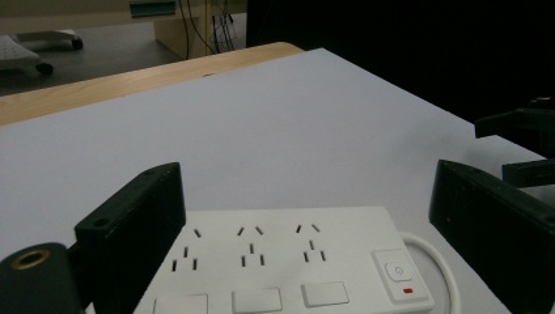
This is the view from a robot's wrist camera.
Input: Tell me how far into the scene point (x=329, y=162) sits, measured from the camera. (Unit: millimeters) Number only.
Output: 316
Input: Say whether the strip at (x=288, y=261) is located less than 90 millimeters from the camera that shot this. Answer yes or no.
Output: no
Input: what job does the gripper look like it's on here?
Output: It seems to be lining up to grasp or work on a white power strip on the table.
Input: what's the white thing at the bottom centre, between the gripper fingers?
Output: a power strip
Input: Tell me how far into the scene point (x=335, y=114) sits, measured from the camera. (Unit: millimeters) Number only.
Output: 395
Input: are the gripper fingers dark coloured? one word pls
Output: Yes
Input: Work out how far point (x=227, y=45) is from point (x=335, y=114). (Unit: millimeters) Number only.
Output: 1501
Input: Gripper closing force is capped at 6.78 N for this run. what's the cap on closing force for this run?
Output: The closing force is capped at 6.78 N.
